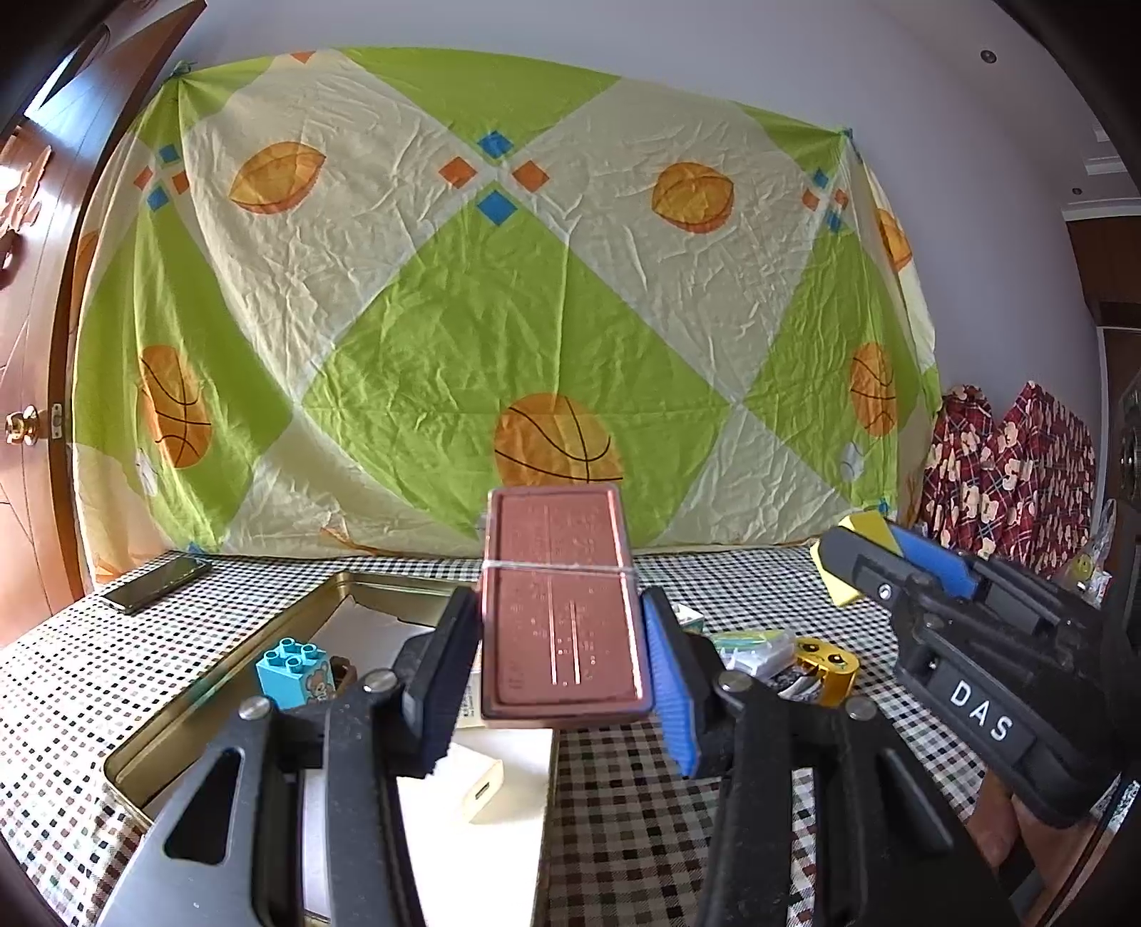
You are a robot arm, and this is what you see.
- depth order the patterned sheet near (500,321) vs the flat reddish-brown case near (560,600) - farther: The patterned sheet.
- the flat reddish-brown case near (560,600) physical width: 4.1 centimeters.
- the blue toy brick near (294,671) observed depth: 18.0 centimeters.
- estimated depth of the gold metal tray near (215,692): 17.3 centimeters.
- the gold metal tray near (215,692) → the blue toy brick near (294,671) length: 6.9 centimeters.
